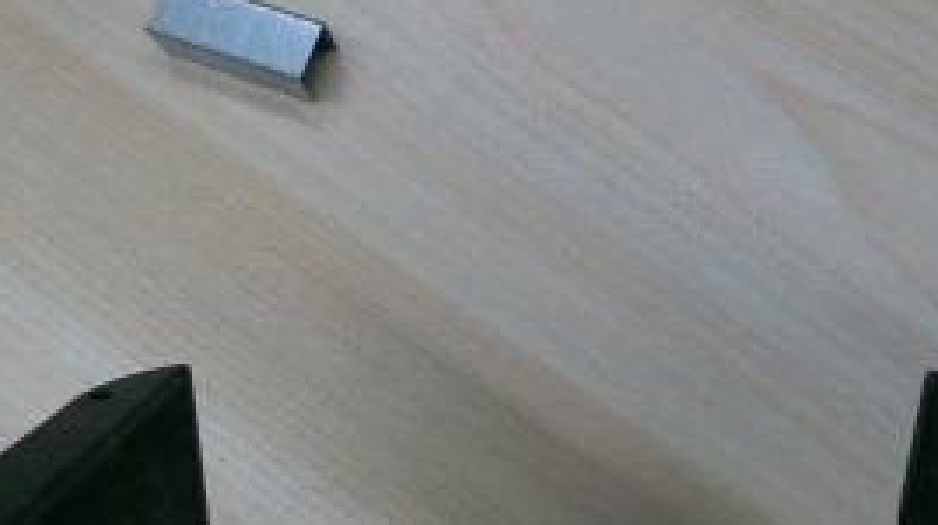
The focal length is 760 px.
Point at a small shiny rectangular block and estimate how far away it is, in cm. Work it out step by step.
Pixel: (215, 26)
Endpoints: (229, 70), (252, 0)
Size in pixels = √((252 - 229)² + (70 - 0)²) = 74 px
Actual size ≈ 1.4 cm
Distance from the camera = focal length × actual size / size in pixels = 760 × 1.4 / 74 = 14.4 cm
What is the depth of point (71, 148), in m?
0.15
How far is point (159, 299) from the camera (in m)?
0.15
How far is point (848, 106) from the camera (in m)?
0.14
